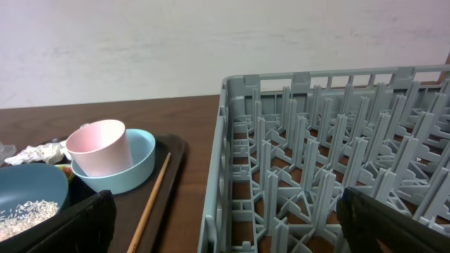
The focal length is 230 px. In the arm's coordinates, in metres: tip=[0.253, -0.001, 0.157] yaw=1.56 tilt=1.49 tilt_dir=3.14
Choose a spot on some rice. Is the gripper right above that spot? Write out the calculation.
Rice: at (31, 213)
Spot straight below the gripper: below the picture
Gap right in the picture ~ -0.274 m
Gap up in the picture ~ 0.140 m
Picture right, in the arm's axes = (cos(yaw), sin(yaw)) = (cos(1.56), sin(1.56)) = (0.011, 1.000)
Picture up, in the arm's axes = (-sin(yaw), cos(yaw)) = (-1.000, 0.011)
Move = gap right * picture right + gap up * picture up = -0.274 * (0.011, 1.000) + 0.140 * (-1.000, 0.011) = (-0.143, -0.272) m
Goal = tip + move = (0.253, -0.001) + (-0.143, -0.272) = (0.110, -0.273) m
Distance to move = sqrt((-0.143)**2 + (-0.272)**2) = 0.307 m
Lined up (within 0.02 m)? 0.307 >= 0.02, so no
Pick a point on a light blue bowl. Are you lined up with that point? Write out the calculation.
Light blue bowl: at (121, 182)
Spot straight below the gripper: below the picture
Gap right in the picture ~ -0.153 m
Gap up in the picture ~ 0.165 m
Picture right, in the arm's axes = (cos(yaw), sin(yaw)) = (cos(1.56), sin(1.56)) = (0.011, 1.000)
Picture up, in the arm's axes = (-sin(yaw), cos(yaw)) = (-1.000, 0.011)
Move = gap right * picture right + gap up * picture up = -0.153 * (0.011, 1.000) + 0.165 * (-1.000, 0.011) = (-0.167, -0.151) m
Goal = tip + move = (0.253, -0.001) + (-0.167, -0.151) = (0.086, -0.152) m
Distance to move = sqrt((-0.167)**2 + (-0.151)**2) = 0.225 m
Lined up (within 0.02 m)? 0.225 >= 0.02, so no
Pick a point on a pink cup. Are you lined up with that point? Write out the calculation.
Pink cup: at (95, 141)
Spot straight below the gripper: below the picture
Gap right in the picture ~ -0.191 m
Gap up in the picture ~ 0.204 m
Picture right, in the arm's axes = (cos(yaw), sin(yaw)) = (cos(1.56), sin(1.56)) = (0.011, 1.000)
Picture up, in the arm's axes = (-sin(yaw), cos(yaw)) = (-1.000, 0.011)
Move = gap right * picture right + gap up * picture up = -0.191 * (0.011, 1.000) + 0.204 * (-1.000, 0.011) = (-0.206, -0.189) m
Goal = tip + move = (0.253, -0.001) + (-0.206, -0.189) = (0.047, -0.190) m
Distance to move = sqrt((-0.206)**2 + (-0.189)**2) = 0.280 m
Lined up (within 0.02 m)? 0.280 >= 0.02, so no
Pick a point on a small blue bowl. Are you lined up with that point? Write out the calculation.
Small blue bowl: at (33, 182)
Spot straight below the gripper: below the picture
Gap right in the picture ~ -0.283 m
Gap up in the picture ~ 0.172 m
Picture right, in the arm's axes = (cos(yaw), sin(yaw)) = (cos(1.56), sin(1.56)) = (0.011, 1.000)
Picture up, in the arm's axes = (-sin(yaw), cos(yaw)) = (-1.000, 0.011)
Move = gap right * picture right + gap up * picture up = -0.283 * (0.011, 1.000) + 0.172 * (-1.000, 0.011) = (-0.175, -0.281) m
Goal = tip + move = (0.253, -0.001) + (-0.175, -0.281) = (0.078, -0.282) m
Distance to move = sqrt((-0.175)**2 + (-0.281)**2) = 0.331 m
Lined up (within 0.02 m)? 0.331 >= 0.02, so no
